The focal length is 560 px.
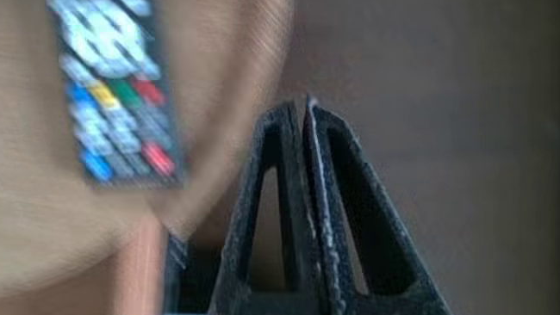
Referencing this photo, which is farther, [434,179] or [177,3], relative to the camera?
[434,179]

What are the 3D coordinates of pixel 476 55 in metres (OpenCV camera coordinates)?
(0.286, -0.150, 0.820)

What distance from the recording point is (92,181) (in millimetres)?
282

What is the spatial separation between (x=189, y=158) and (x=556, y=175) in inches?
29.28

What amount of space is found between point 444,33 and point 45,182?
664 millimetres

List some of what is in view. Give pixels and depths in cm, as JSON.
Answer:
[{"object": "bench", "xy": [268, 3], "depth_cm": 26.8}]

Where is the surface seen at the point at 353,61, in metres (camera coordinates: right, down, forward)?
(0.110, -0.145, 0.841)

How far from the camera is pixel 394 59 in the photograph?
2.734 ft

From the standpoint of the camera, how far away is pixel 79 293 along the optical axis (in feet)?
1.40

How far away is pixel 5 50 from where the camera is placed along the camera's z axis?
11.21 inches

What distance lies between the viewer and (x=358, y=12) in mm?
823

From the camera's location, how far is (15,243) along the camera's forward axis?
0.31 meters

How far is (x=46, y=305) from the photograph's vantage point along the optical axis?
43.0cm

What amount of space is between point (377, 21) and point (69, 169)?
0.62m

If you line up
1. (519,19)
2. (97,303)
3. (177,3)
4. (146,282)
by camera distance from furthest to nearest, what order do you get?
(519,19) > (97,303) > (146,282) > (177,3)

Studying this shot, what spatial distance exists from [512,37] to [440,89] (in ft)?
0.40

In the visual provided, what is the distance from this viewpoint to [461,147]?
2.823ft

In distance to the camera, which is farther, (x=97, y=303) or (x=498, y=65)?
(x=498, y=65)
